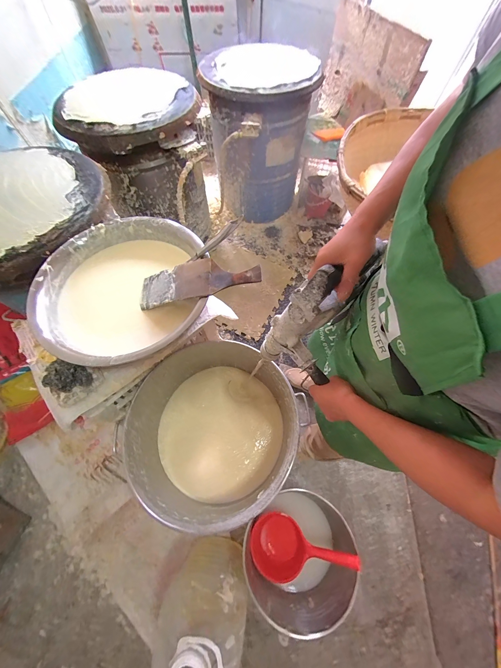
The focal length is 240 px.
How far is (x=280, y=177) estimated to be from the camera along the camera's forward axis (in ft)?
5.129

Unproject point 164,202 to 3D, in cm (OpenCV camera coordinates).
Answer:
(-46.5, -71.5, 129.8)

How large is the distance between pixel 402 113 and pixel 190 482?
1783 millimetres

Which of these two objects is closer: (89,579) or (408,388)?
(408,388)

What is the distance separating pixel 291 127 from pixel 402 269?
1.570 metres

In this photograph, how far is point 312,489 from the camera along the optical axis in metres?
1.085

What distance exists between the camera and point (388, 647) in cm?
89.6

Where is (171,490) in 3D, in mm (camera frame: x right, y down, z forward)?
(-282, 558, 849)

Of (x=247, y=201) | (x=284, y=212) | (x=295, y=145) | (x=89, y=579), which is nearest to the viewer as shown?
(x=89, y=579)

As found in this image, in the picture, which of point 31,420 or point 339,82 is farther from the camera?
point 339,82

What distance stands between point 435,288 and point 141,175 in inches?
54.99

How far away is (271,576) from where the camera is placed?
770mm

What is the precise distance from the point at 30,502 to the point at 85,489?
0.239 metres

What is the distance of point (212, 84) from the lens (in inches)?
48.48

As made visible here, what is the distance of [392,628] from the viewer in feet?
3.014

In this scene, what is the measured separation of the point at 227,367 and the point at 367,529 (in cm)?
92.9

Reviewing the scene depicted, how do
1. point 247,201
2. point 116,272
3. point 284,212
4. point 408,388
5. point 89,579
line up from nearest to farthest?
point 408,388 < point 116,272 < point 89,579 < point 247,201 < point 284,212

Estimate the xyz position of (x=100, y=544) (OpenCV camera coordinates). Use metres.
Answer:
(-0.645, 0.907, 1.028)

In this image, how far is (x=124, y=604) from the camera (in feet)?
3.150

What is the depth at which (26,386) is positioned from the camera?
3.518ft

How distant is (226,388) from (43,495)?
100.0 centimetres

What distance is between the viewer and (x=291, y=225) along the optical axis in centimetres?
182.5

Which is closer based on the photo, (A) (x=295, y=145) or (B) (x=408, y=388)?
(B) (x=408, y=388)
